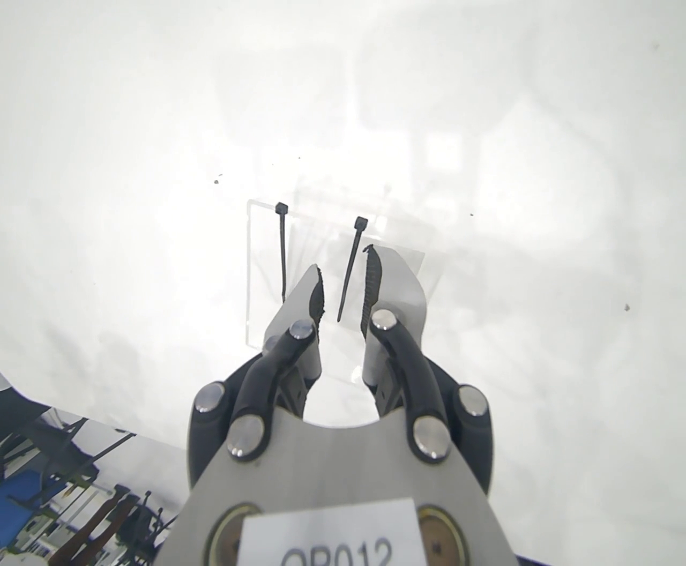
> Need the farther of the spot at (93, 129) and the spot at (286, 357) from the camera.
The spot at (93, 129)
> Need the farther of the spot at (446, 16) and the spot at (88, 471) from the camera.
The spot at (88, 471)
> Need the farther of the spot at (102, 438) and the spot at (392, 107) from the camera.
The spot at (102, 438)
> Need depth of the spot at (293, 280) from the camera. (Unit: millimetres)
About 171 mm
